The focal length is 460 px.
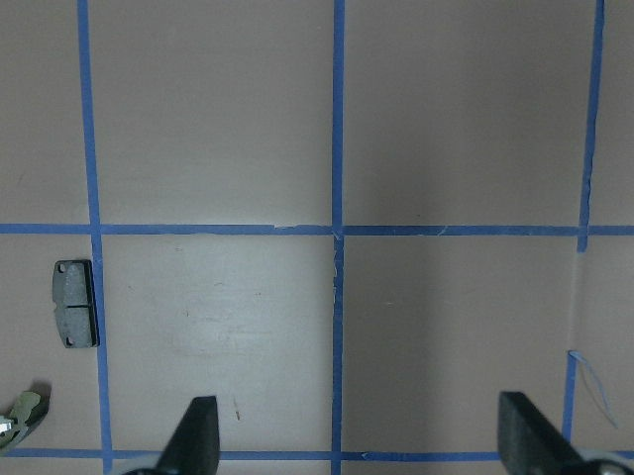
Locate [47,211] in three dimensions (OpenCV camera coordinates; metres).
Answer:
(-0.267, -0.028, 0.450)

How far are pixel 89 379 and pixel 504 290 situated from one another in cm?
43.2

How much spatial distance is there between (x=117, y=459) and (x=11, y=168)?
0.315m

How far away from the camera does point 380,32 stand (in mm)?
430

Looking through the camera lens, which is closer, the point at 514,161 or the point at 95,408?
the point at 514,161

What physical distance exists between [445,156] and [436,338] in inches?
7.20

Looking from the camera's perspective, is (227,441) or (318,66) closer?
(318,66)

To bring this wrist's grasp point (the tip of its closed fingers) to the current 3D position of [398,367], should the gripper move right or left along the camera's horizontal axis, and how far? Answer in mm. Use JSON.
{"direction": "right", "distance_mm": 69}

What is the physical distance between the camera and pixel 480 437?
1.577 feet

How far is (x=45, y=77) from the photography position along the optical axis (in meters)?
0.434

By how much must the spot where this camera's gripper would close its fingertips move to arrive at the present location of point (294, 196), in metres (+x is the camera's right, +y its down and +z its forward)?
(-0.037, -0.099, 0.289)

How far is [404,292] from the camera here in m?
0.461

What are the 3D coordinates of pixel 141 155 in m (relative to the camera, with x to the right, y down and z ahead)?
(-0.172, -0.081, 0.444)

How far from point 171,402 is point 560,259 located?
1.377ft

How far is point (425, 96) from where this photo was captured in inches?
17.22

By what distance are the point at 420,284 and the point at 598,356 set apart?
0.201m

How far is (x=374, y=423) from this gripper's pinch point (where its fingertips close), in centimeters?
34.8

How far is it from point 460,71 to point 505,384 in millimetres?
317

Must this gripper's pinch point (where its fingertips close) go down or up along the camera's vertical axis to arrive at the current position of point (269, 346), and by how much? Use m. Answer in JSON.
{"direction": "down", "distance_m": 0.052}

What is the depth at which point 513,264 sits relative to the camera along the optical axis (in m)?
0.458

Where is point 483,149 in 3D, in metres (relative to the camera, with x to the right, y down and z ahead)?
(0.159, -0.087, 0.444)

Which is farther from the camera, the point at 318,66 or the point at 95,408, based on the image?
the point at 95,408

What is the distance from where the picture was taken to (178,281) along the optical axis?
45.9cm

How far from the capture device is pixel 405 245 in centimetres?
45.5

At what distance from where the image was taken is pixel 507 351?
0.469 meters
